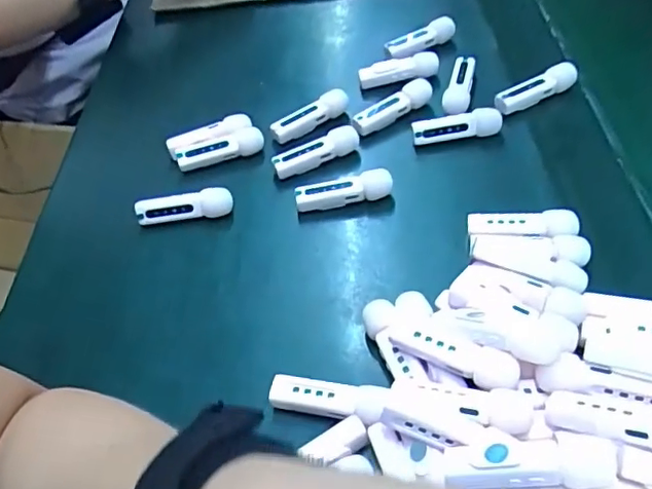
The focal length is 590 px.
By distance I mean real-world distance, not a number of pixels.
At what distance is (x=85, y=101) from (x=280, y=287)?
488 millimetres

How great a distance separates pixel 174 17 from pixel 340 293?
39.3 cm

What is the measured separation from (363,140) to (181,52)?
287 millimetres

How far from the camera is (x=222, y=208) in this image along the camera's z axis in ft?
1.303

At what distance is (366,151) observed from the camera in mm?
441

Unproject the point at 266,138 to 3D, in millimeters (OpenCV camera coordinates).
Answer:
(-45, -81, 444)

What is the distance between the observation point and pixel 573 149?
0.416 metres

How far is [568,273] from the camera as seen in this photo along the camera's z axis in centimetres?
32.2

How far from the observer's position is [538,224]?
0.349 meters

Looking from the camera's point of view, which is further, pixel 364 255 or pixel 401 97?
pixel 401 97

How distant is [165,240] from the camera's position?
398 millimetres

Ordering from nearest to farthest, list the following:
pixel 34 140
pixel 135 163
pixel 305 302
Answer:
pixel 305 302 → pixel 135 163 → pixel 34 140

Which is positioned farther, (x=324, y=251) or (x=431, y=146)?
(x=431, y=146)

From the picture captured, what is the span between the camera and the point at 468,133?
0.420 meters

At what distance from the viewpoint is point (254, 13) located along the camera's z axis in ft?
1.934

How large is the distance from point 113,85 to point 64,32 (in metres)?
0.138

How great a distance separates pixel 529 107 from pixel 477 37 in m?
0.079

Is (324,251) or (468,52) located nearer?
(324,251)

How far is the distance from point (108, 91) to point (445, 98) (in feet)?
1.463

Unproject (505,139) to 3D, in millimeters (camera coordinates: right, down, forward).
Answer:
(132, -77, 429)

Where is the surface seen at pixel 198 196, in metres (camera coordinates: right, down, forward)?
(-0.085, -0.032, 0.394)

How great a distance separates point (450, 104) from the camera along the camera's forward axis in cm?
44.1

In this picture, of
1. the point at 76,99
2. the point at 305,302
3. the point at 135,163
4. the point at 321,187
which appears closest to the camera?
the point at 305,302
